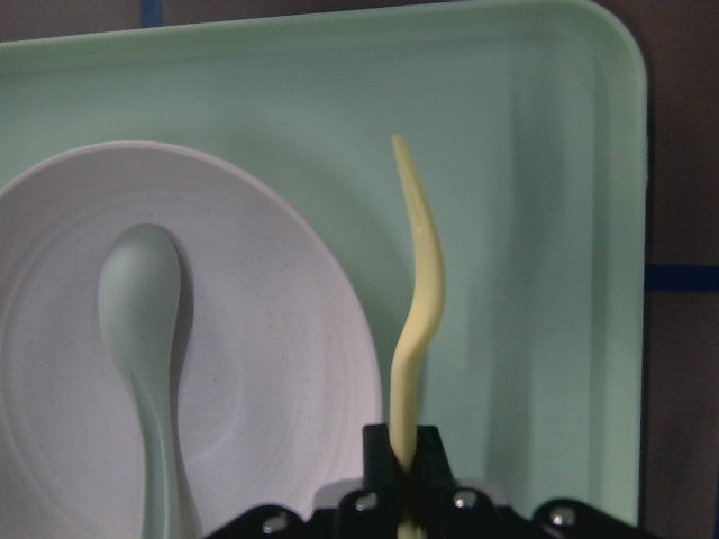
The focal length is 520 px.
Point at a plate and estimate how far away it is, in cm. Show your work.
Pixel: (278, 378)
Edges: (190, 149), (190, 496)
Span in the image = 496 - 149 = 347 px
Actual span: about 14.6 cm
Depth = focal length * actual span / span in the image = 520 * 14.6 / 347 = 21.9 cm
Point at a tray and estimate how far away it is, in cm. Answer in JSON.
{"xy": [515, 98], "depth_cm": 19.9}
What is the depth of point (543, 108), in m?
0.197
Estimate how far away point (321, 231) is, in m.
0.214
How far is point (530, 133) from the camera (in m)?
0.198
